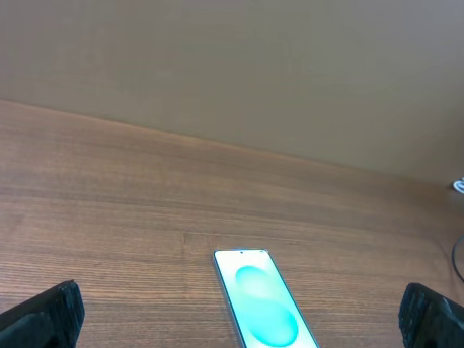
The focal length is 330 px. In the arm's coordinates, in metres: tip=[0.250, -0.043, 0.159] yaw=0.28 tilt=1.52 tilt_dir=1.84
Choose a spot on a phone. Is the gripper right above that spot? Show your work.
Phone: pixel (279, 342)
Where the gripper would land: below the picture
Error right in the picture ≈ 0.082 m
Error up in the picture ≈ 0.116 m
Picture right, in the arm's axes = (cos(yaw), sin(yaw)) = (cos(0.28), sin(0.28)) = (0.961, 0.276)
Picture up, in the arm's axes = (-sin(yaw), cos(yaw)) = (-0.276, 0.961)
Move = error right × picture right + error up × picture up = 0.082 × (0.961, 0.276) + 0.116 × (-0.276, 0.961) = (0.047, 0.134) m
New position = tip + move = (0.250, -0.043) + (0.047, 0.134) = (0.297, 0.091) m
Distance to move = √(0.047² + 0.134²) = 0.142 m
Lined up (within 0.02 m)? 0.142 ≥ 0.02, so no
